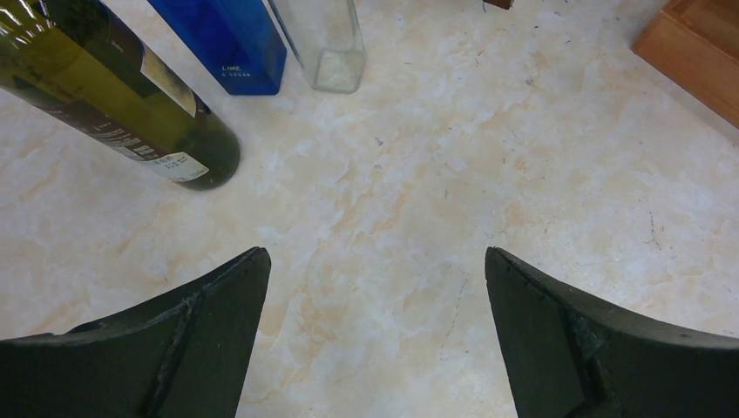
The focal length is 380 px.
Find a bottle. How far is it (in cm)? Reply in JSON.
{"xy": [80, 67], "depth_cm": 21.1}
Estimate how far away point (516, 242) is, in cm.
31.8
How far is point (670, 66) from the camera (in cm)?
33.2
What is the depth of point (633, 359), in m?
0.062
